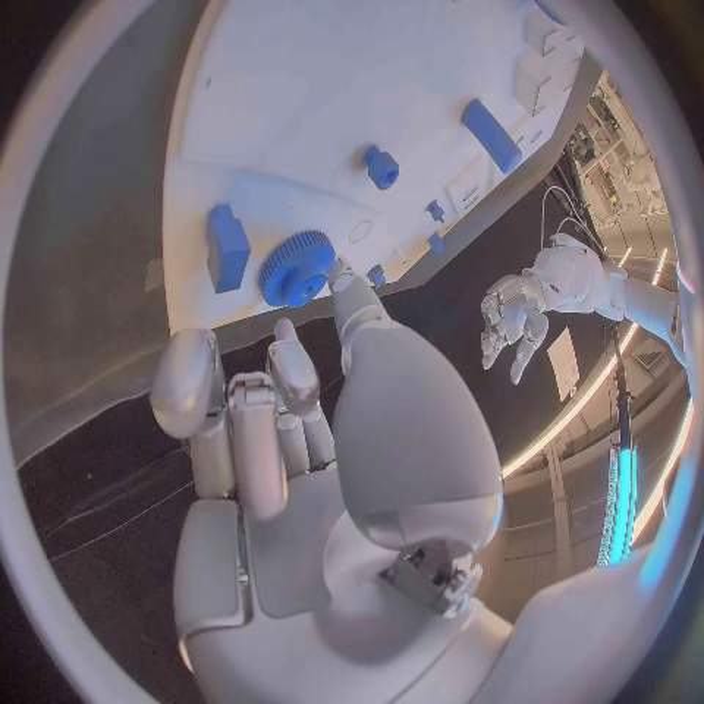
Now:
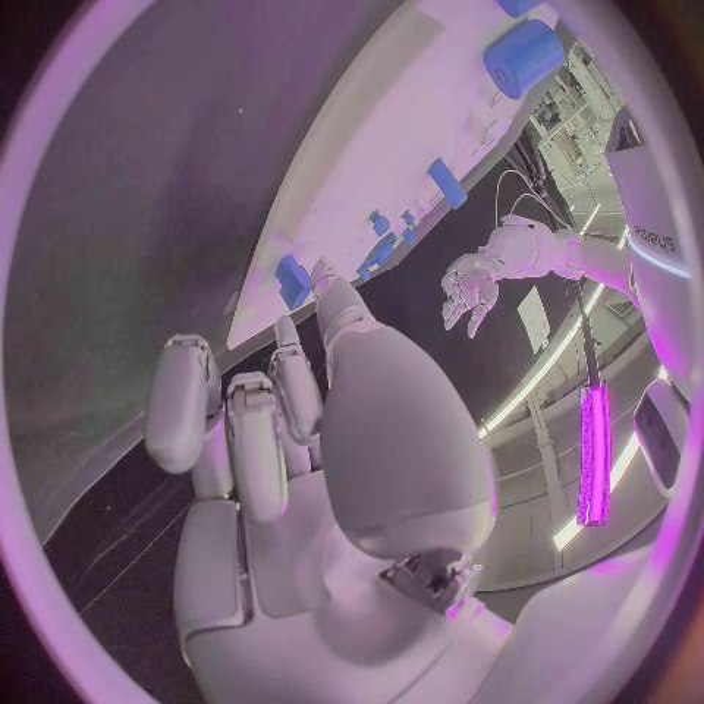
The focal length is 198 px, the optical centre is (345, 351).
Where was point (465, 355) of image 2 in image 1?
[491, 394]
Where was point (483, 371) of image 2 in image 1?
[505, 414]
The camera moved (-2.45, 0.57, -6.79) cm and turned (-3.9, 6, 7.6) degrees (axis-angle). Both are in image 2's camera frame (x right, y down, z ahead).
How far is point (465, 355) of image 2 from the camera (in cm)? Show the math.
Same point in image 1: (491, 394)
Lens distortion: too large to triangulate
Depth ≈ 103.4 cm
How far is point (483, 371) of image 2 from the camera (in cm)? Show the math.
Same point in image 1: (505, 414)
Lens distortion: too large to triangulate
Depth ≈ 103.5 cm
